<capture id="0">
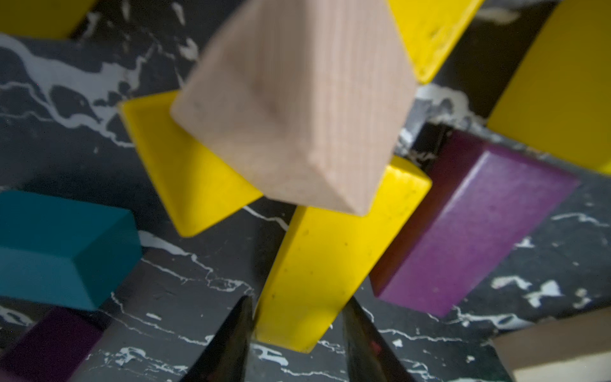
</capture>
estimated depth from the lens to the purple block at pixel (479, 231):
61 mm
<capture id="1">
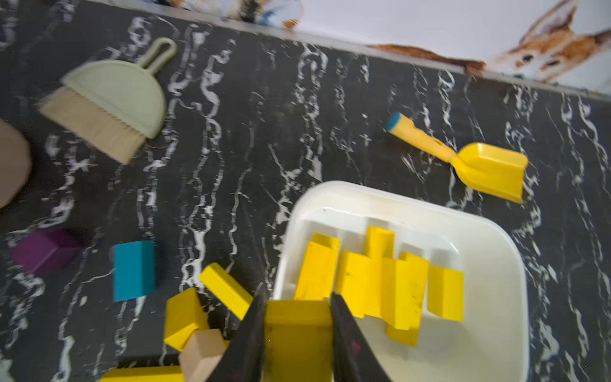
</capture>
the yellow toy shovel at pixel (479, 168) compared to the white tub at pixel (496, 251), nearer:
the white tub
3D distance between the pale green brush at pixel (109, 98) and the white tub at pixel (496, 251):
461 mm
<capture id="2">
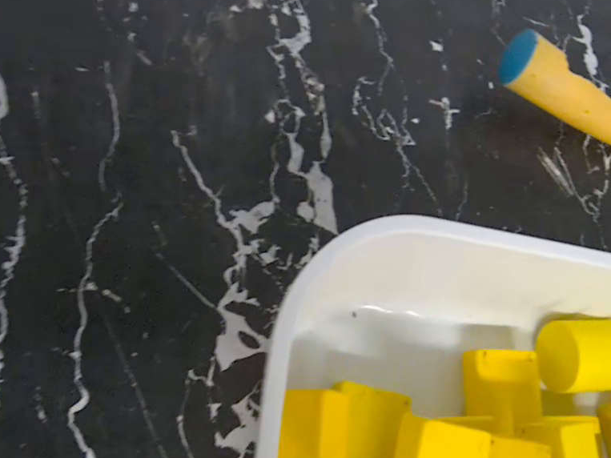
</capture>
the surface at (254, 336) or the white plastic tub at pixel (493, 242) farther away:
the surface at (254, 336)
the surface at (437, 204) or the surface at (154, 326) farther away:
the surface at (437, 204)
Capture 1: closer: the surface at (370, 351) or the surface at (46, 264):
the surface at (370, 351)
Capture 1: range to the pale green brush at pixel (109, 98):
255 mm
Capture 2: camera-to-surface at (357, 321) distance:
223 mm
